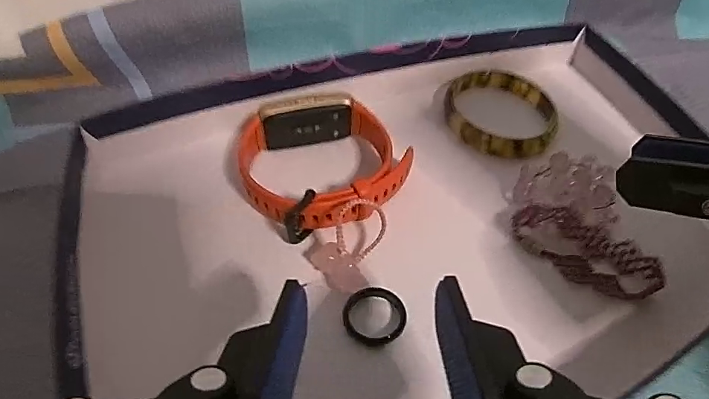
<question>how wide the orange watch at (x=314, y=120) is? No need to be exact.</question>
<answer>7 cm</answer>
